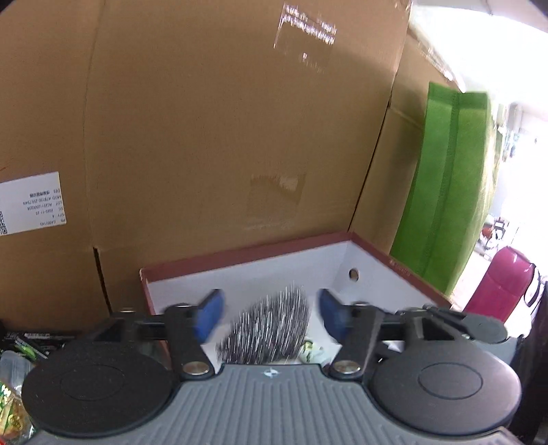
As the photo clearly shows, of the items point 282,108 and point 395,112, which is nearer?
point 282,108

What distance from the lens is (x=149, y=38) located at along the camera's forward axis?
114 mm

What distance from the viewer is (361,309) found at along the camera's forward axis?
0.320 feet

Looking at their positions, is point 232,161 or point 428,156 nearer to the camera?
point 232,161

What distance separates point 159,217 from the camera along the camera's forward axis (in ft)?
0.624

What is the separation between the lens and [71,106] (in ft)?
0.356

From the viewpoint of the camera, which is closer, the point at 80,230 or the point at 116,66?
the point at 116,66

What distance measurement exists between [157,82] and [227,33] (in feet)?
0.202

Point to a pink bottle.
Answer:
(500, 277)

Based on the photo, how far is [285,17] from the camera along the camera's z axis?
15.2cm

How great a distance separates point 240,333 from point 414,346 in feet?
0.309

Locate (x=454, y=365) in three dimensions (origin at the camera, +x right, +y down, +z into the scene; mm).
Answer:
(51, 36, 49)

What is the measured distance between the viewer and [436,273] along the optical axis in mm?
315

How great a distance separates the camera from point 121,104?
0.129 m

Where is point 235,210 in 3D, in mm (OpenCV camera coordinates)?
(-32, -20, 234)

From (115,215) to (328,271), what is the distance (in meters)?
0.291

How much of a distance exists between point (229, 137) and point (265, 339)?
0.150 meters

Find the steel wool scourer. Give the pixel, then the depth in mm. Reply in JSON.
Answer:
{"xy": [271, 332], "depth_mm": 131}

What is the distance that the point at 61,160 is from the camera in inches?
4.76
